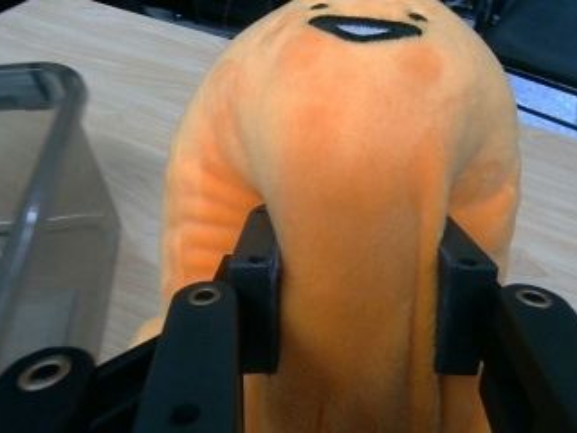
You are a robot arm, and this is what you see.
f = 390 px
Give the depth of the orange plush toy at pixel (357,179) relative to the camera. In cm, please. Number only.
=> 7.8
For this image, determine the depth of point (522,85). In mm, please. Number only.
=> 1422
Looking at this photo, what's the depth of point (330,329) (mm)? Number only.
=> 83
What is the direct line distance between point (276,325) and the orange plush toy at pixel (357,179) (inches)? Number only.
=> 1.4
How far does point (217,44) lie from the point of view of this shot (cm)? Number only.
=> 51.2
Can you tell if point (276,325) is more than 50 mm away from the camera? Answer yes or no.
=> yes
